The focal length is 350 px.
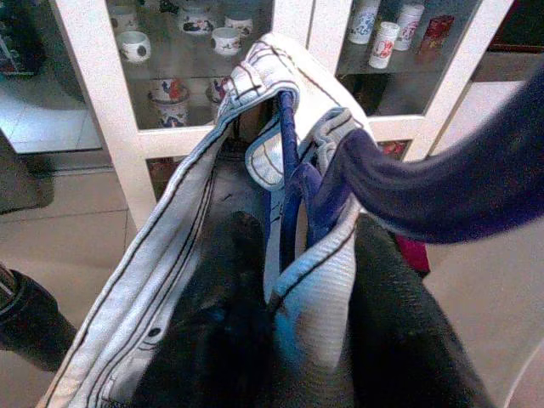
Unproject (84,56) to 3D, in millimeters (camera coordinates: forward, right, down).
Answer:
(511, -277, -213)

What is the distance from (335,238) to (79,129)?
53.72 inches

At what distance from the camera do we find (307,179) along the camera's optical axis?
77mm

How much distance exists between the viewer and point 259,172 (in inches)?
4.76

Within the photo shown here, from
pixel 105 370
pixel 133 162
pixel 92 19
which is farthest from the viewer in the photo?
pixel 133 162

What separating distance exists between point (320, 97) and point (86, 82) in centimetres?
54.7

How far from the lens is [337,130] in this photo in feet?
0.31

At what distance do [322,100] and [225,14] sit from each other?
0.62 meters

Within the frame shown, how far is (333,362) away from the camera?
57mm

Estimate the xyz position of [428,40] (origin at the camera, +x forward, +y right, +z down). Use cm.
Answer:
(69.0, 31.4, -32.0)

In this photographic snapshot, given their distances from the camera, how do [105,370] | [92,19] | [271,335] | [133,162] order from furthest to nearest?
[133,162] > [92,19] > [105,370] > [271,335]

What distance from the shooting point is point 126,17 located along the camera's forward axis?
523 mm

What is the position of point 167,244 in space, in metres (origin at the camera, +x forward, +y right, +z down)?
(0.109, -0.033, 0.014)

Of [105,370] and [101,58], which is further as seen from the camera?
[101,58]

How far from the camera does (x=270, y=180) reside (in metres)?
0.12

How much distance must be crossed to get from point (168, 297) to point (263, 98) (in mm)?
68

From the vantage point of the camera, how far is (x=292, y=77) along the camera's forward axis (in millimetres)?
112

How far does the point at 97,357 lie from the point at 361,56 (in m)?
0.71

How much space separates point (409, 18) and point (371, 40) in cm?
7.5

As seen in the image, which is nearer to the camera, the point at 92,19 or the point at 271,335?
the point at 271,335

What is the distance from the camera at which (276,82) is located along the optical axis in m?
0.11

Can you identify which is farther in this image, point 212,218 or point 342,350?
point 212,218

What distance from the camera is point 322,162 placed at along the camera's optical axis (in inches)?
3.18
